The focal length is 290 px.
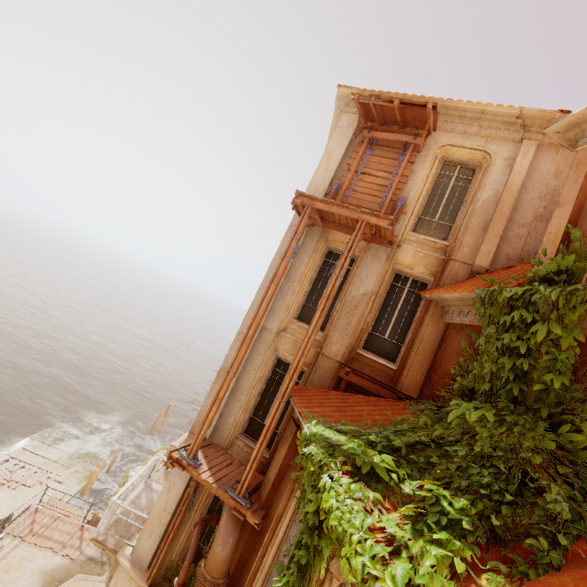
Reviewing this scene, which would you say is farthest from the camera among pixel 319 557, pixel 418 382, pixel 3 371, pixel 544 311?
pixel 3 371

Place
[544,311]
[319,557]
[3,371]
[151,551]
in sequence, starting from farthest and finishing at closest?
[3,371], [151,551], [544,311], [319,557]

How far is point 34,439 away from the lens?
26.3 metres

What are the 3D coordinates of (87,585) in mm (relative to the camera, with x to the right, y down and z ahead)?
(-8123, 11524, 11578)

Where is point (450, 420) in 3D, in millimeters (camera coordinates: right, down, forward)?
(2544, 2054, 4746)

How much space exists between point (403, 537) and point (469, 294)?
526cm

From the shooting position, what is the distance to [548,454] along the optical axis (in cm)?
387

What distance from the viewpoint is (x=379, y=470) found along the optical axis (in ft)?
12.3

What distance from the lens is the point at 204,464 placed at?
24.5 feet

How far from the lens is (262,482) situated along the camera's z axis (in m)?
7.42

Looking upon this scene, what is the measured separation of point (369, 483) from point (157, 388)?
55940mm

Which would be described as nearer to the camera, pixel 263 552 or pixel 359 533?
pixel 359 533

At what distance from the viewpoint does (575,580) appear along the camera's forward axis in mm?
2445

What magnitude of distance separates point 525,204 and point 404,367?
540 cm

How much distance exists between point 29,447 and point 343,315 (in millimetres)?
31969

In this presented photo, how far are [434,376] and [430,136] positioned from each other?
7.23 meters

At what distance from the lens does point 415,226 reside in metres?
9.03

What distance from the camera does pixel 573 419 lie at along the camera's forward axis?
4.13 metres

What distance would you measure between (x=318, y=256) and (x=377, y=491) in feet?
23.0

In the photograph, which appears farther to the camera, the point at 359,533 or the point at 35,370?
the point at 35,370

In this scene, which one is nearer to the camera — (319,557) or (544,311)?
(319,557)

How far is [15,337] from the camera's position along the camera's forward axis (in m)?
46.1

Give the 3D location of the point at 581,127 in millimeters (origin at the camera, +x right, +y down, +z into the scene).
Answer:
(5801, -3329, 5902)
